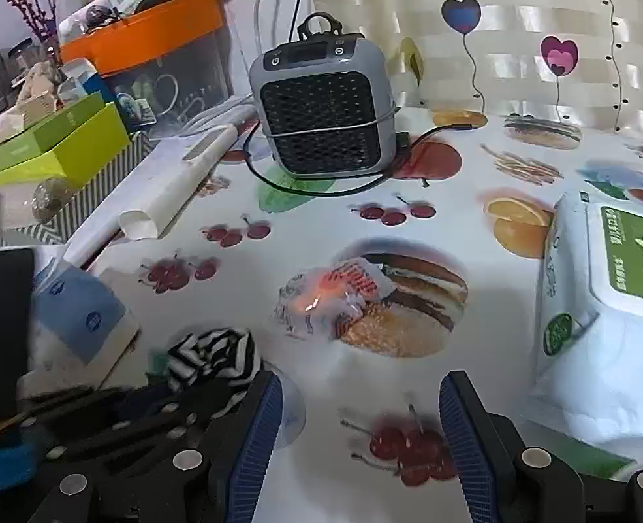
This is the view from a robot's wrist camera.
The depth of the point at (x=140, y=220) is 36.4 cm.
Between the point at (x=311, y=108) and the point at (x=128, y=470), the one that comes first in depth is the point at (x=128, y=470).
Out of the point at (x=450, y=61) and the point at (x=632, y=165), closest to the camera is the point at (x=632, y=165).
The real-world distance between the point at (x=311, y=108) and the point at (x=571, y=119) is approximately 33.1 cm.
The Euclidean distance from the point at (x=128, y=470) to the point at (x=140, y=220) measures 29.0 cm.
Along the camera's viewing axis, the point at (x=571, y=119) is 40.7 cm out.
